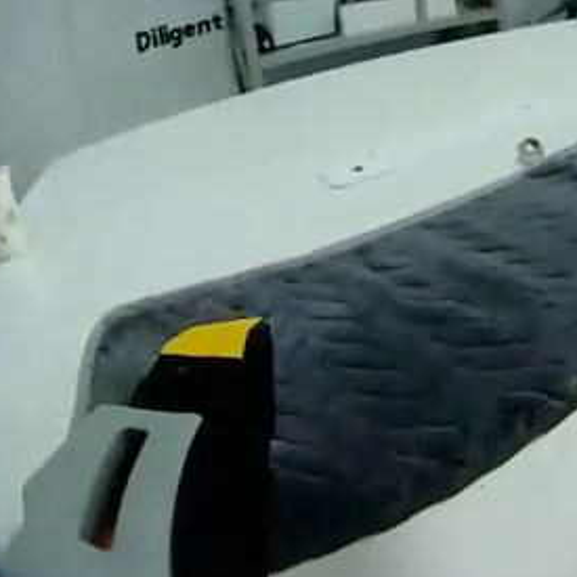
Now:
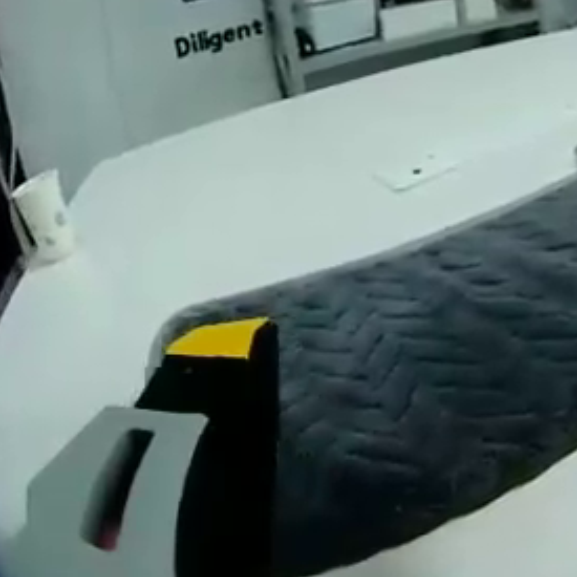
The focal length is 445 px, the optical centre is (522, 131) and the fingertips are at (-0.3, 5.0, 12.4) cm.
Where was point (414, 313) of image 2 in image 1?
[340, 316]
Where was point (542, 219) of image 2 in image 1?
[478, 219]
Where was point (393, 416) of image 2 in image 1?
[310, 425]
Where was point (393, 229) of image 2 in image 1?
[327, 228]
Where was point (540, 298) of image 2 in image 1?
[469, 303]
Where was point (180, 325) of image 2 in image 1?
[116, 323]
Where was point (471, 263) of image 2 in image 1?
[401, 264]
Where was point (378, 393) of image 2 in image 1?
[297, 400]
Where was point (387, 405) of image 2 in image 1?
[304, 414]
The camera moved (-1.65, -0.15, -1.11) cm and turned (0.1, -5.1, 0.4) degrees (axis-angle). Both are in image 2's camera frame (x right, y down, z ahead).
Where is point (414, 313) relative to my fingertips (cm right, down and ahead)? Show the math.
Match in image 1: (340, 316)
Lens distortion: too large to triangulate
Depth ≈ 21.4 cm
Right of the camera ≈ -5.6 cm
Down from the camera ≈ 9.5 cm
Offset = (right, down, depth) − fingertips = (-5.6, 9.5, 21.4) − (-0.3, 5.0, 12.4) = (-5.3, 4.5, 9.0) cm
Is that point where the fingertips would close? no
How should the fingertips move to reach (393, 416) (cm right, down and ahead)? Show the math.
Match in image 1: (310, 425)
Lens distortion: too large to triangulate
Depth ≈ 14.9 cm
Right of the camera ≈ -5.3 cm
Down from the camera ≈ 11.7 cm
Offset = (right, down, depth) − fingertips = (-5.3, 11.7, 14.9) − (-0.3, 5.0, 12.4) = (-5.0, 6.7, 2.5) cm
Is that point where the fingertips would close? no
